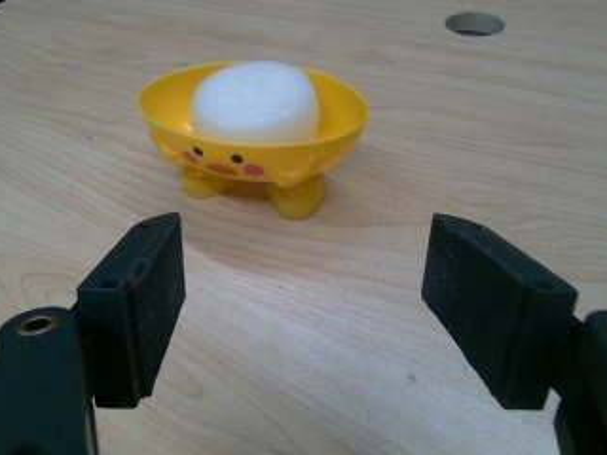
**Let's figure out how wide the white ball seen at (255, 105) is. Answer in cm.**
6.1

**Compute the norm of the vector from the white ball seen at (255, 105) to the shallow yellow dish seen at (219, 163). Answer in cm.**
3.3

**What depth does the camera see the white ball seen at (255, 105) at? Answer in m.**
0.196

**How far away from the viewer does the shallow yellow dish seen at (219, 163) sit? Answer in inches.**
8.0

